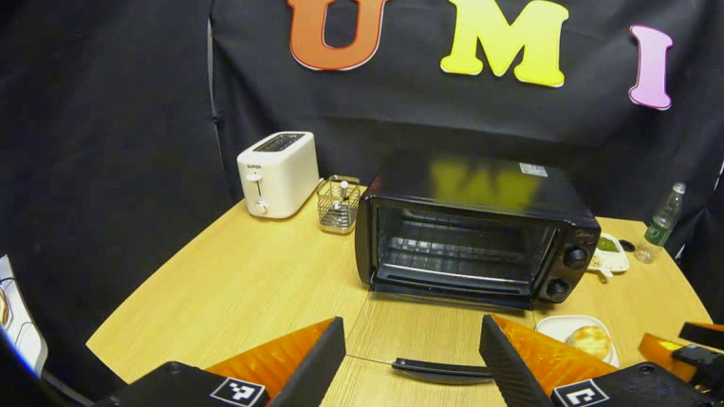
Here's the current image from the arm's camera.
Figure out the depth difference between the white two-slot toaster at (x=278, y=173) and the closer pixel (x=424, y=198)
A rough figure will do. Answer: About 0.21 meters
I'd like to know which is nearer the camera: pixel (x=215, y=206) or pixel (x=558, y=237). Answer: Pixel (x=558, y=237)
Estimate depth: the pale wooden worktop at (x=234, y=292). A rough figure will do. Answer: About 0.45 meters
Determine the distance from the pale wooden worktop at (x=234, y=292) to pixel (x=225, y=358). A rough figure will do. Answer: About 0.13 meters
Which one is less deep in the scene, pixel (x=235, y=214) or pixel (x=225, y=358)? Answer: Pixel (x=225, y=358)
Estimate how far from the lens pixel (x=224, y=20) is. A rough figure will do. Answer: About 0.67 meters
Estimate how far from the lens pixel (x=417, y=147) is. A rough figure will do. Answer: About 0.77 meters
